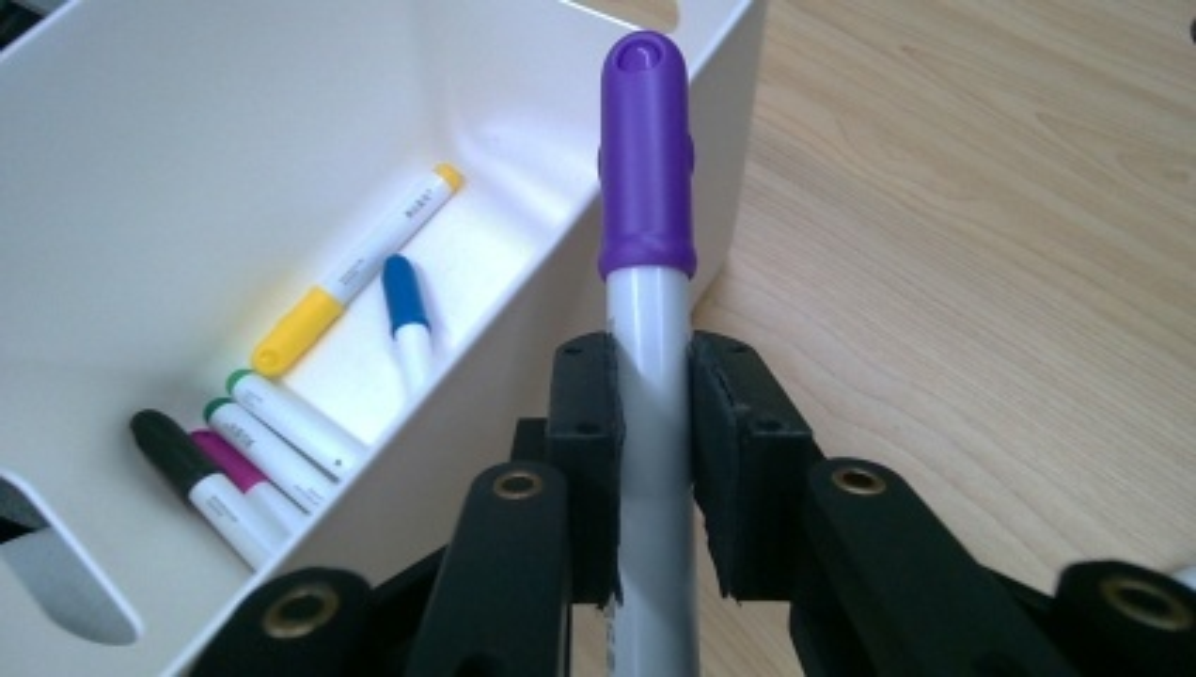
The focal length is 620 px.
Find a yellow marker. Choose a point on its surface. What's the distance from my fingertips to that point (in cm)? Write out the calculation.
Where the fingertips would meet: pixel (645, 374), depth ≈ 11.2 cm
Yellow marker: pixel (297, 331), depth ≈ 28.3 cm
Forward = object depth − fingertip depth = 28.3 − 11.2 = 17.1 cm
Right of the fingertips ≈ -14.7 cm
Down from the fingertips ≈ -1.0 cm
Total distance = √(forward² + right² + down²) = √(17.1² + (-14.7)² + (-1.0)²) = 22.6 cm
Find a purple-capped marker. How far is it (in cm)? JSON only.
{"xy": [644, 156], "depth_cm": 11.0}
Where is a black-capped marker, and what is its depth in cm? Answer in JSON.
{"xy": [255, 537], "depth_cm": 23.3}
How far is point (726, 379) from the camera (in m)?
0.086
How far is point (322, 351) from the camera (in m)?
0.289
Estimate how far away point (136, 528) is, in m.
0.216
